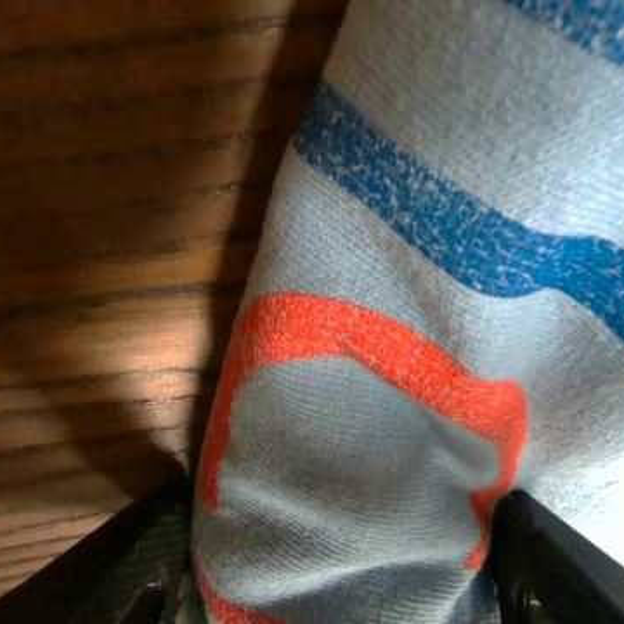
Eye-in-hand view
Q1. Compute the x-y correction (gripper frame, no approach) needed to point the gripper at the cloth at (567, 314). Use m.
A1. To line the gripper up with the cloth at (567, 314), it should move 0.030 m right and 0.040 m up.

